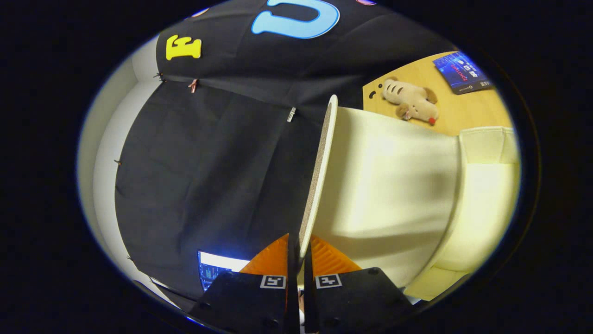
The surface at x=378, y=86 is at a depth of 502 millimeters.
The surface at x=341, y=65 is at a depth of 529 millimeters.
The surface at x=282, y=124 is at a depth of 861 millimeters.
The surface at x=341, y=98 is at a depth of 776 millimeters.
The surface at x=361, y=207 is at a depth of 140 millimeters.
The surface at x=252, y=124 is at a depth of 795 millimeters.
